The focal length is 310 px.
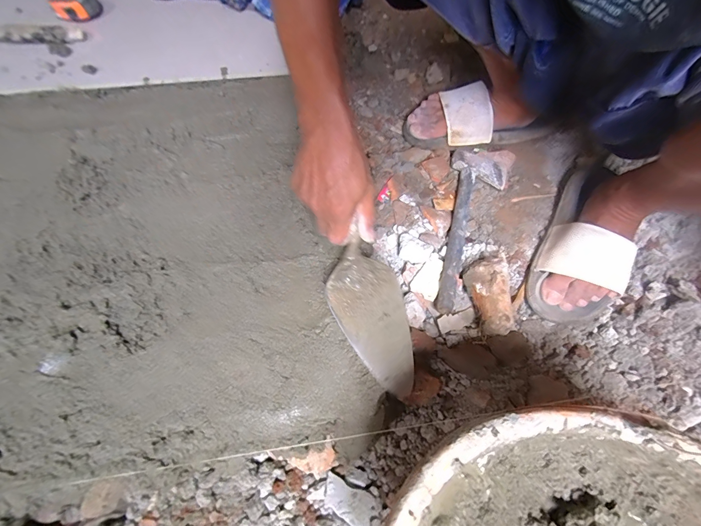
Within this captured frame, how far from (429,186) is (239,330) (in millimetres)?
361

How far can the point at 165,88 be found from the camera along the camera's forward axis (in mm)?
550

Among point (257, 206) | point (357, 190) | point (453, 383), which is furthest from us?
point (257, 206)

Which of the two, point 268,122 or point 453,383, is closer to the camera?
point 453,383

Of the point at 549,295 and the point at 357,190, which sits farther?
the point at 549,295

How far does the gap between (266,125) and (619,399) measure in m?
0.631

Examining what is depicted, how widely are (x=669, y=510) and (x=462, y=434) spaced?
0.192 meters

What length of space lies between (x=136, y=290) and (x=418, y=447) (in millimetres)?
396

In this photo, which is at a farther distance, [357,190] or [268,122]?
[268,122]

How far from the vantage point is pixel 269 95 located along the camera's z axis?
0.532 meters

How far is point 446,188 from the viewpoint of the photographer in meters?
0.501

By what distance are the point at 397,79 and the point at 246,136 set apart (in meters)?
0.301

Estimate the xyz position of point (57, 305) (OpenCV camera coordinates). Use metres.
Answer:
(-0.358, 0.052, 0.376)

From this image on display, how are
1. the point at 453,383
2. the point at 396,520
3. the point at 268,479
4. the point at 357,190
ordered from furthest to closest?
1. the point at 453,383
2. the point at 268,479
3. the point at 357,190
4. the point at 396,520

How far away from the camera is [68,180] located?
0.460m

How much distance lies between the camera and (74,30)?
580 mm

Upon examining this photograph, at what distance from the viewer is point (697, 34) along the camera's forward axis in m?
0.176

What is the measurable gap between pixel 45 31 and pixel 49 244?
458 millimetres

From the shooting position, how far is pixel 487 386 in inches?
15.72

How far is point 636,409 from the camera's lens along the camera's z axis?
1.245 feet

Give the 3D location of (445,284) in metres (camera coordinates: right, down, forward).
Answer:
(0.128, 0.029, 0.413)

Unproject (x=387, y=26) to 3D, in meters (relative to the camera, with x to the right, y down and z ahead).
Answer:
(0.080, -0.514, 0.669)

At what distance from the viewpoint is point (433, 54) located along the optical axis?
24.60 inches
